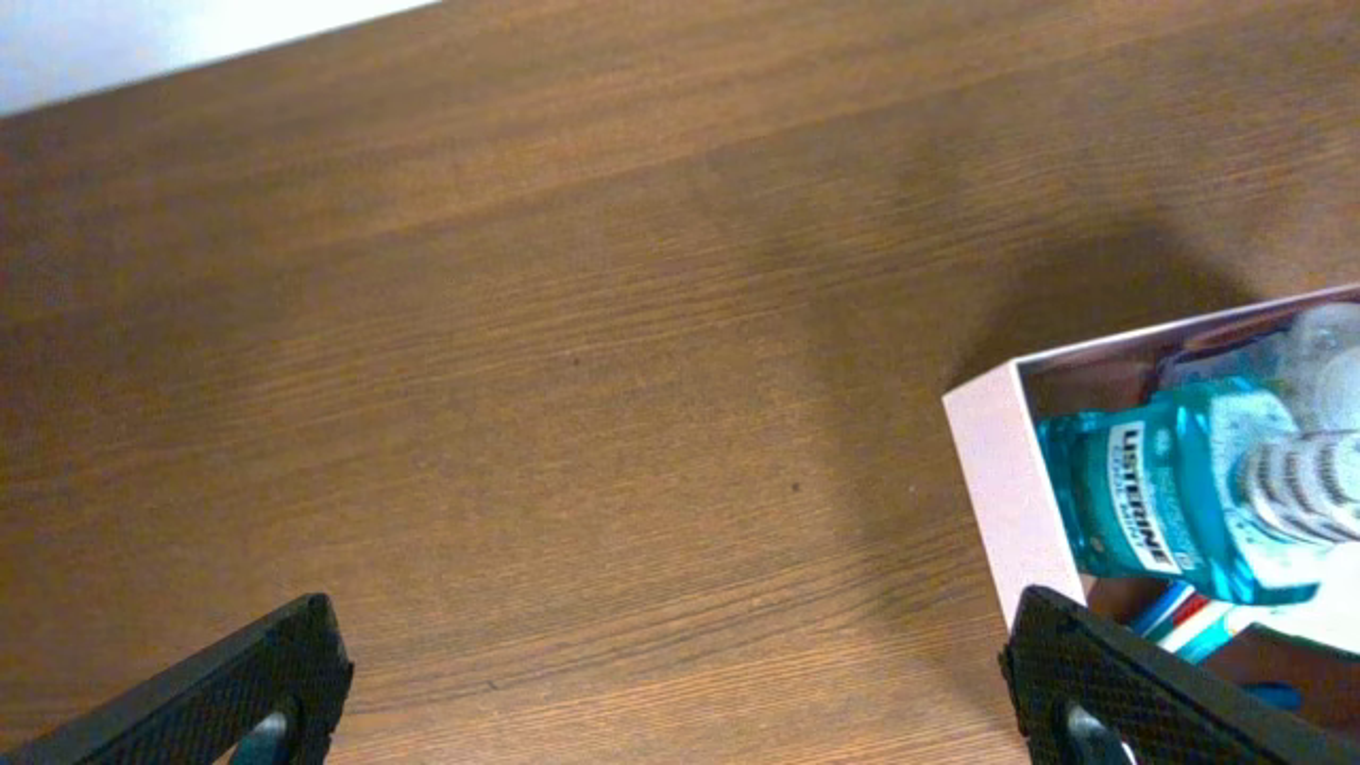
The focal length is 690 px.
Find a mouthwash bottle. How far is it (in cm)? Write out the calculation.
Location: (1205, 496)
Edge pixels: (1198, 383), (1198, 589)
Span in pixels = 589 - 383 = 206 px
Actual span ≈ 7.4 cm
Depth = focal length * actual span / span in pixels = 690 * 7.4 / 206 = 24.8 cm
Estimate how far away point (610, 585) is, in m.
0.362
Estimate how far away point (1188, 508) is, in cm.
23.2
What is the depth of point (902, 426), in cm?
36.5
